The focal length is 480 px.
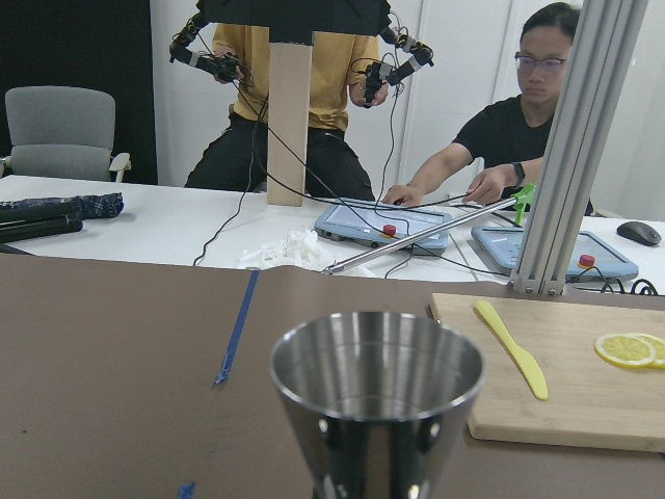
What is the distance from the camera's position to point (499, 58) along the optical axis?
241.3 cm

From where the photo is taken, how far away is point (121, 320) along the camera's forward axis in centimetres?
54.8

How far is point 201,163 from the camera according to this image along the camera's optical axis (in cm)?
154.1

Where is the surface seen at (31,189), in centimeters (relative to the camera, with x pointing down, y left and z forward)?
(-16.0, 77.2, 123.3)

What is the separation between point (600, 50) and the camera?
1.797 feet

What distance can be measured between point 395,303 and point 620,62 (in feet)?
1.270

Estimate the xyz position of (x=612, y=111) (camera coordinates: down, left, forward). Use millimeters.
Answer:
(-168, -334, 575)

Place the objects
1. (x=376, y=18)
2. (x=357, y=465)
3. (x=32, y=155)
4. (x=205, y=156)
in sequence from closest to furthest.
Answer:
1. (x=357, y=465)
2. (x=376, y=18)
3. (x=205, y=156)
4. (x=32, y=155)

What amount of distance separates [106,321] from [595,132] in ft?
2.022

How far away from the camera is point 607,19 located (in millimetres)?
535

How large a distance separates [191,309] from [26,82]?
216.6 cm

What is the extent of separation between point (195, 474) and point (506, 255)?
0.816 metres

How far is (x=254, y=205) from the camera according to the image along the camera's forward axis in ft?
4.171

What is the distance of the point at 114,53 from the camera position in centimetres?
216.7

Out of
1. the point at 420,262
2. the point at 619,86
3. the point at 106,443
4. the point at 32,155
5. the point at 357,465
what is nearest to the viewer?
the point at 357,465

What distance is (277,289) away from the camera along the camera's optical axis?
64.0cm

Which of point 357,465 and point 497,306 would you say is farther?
point 497,306

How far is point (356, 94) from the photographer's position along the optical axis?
155.8 centimetres

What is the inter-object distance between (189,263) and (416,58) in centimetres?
73.8

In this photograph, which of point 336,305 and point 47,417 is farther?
point 336,305

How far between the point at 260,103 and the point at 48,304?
120.8 centimetres

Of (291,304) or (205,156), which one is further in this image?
(205,156)

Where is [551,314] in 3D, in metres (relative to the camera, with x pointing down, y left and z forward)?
(0.077, -0.271, 0.601)
